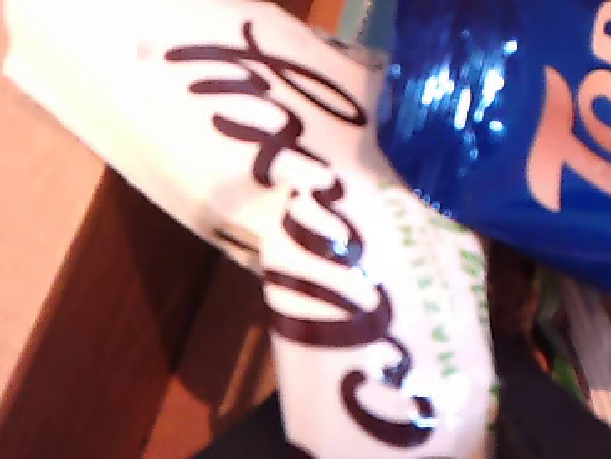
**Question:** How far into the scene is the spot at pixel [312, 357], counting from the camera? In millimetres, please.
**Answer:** It's 83 mm away.

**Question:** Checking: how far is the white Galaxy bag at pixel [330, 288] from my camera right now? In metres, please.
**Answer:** 0.084 m or so.

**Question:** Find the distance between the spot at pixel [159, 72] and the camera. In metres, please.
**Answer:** 0.093 m.

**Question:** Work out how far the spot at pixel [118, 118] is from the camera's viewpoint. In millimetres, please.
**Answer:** About 96 mm.

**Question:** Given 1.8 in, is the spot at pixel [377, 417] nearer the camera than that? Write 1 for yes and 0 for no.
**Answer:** 0

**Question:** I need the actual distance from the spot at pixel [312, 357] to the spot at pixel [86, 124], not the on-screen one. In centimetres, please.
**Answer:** Close to 4.3 cm.

